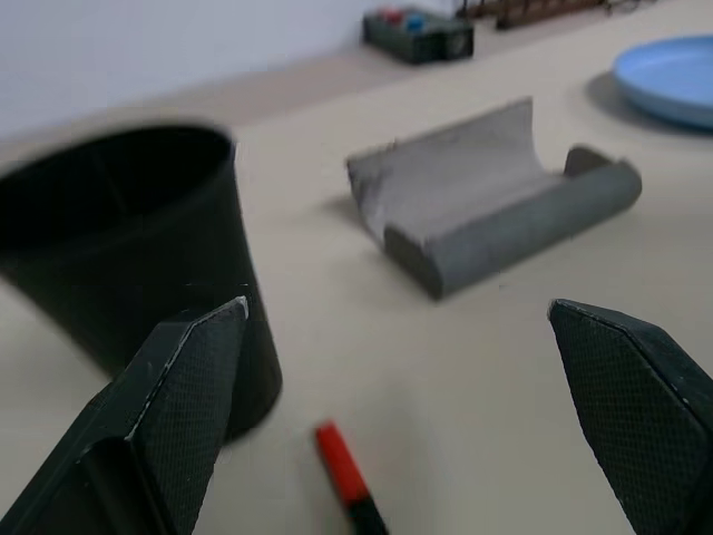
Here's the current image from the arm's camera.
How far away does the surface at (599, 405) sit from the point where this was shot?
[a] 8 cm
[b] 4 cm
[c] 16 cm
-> [a]
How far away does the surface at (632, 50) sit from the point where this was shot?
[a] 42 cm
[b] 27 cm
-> [a]
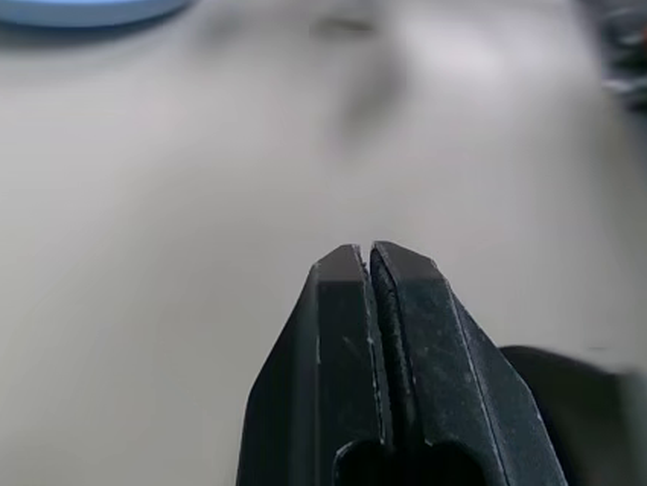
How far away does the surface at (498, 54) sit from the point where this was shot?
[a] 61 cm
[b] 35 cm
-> [b]
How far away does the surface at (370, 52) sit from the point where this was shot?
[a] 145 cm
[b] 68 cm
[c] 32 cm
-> [c]
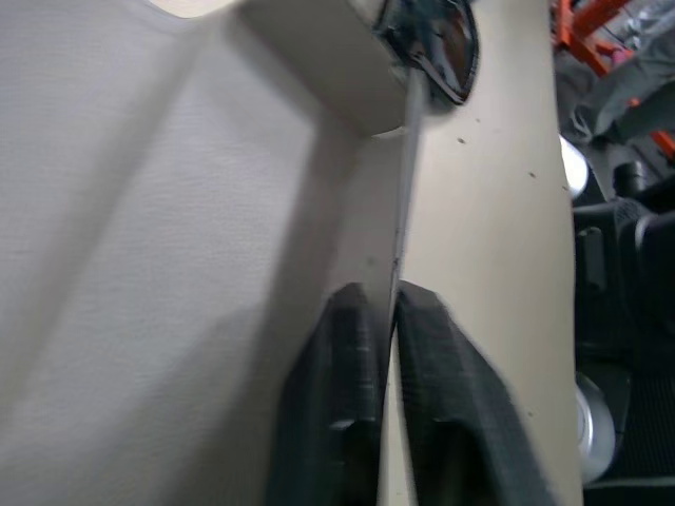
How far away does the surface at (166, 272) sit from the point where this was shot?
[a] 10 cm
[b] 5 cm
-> [a]
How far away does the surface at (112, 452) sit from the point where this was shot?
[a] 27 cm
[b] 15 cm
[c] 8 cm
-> [c]
